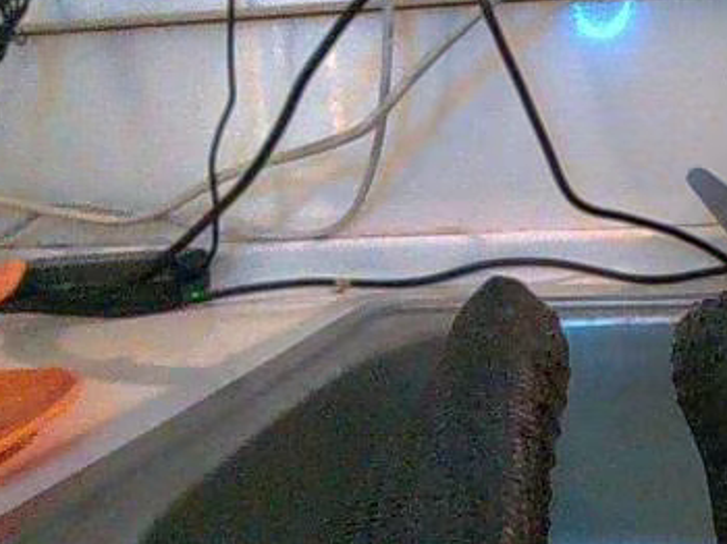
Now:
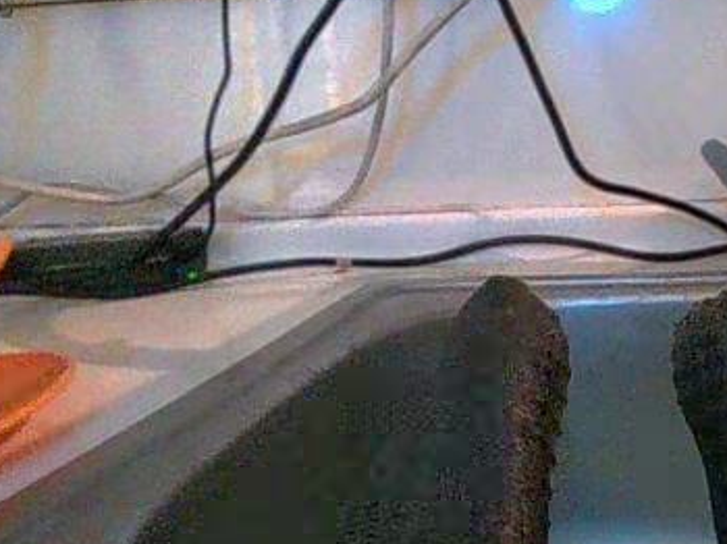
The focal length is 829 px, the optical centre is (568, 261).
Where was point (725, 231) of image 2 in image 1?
[712, 254]
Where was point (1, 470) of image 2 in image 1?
[12, 479]
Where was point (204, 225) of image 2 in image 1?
[207, 246]
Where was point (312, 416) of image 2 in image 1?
[308, 431]
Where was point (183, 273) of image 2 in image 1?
[187, 292]
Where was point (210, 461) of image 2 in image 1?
[210, 473]
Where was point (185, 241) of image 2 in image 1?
[189, 262]
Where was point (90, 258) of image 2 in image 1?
[96, 278]
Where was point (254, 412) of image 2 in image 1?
[252, 426]
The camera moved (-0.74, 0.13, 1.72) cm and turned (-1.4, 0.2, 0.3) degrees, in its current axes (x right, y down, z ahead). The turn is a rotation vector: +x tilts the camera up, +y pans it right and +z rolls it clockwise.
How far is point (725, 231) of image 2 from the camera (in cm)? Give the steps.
Match in image 1: (712, 254)
Lens distortion: small
Without the rotation = (712, 254) rotated by (1.4, -0.2, -0.3) degrees = (709, 233)
Disparity in x = 709 - 725 = -16 px
Pixels from centre = 709 - 568 = 141 px
Depth = (focal length * move right - pixels from centre * move ahead) / disparity = (829 * (-0.74) - 141 * 1.72) / (-16) = (-613.46 - 242.52) / (-16) = -855.98 / (-16) = 53.5 cm
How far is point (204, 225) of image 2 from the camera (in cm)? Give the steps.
Match in image 1: (207, 246)
Lens distortion: small
Without the rotation = (207, 246) rotated by (1.4, -0.2, -0.3) degrees = (203, 228)
Disparity in y = 228 - 225 = 3 px, too small to triangulate
Estimated depth ~ 59.1 cm
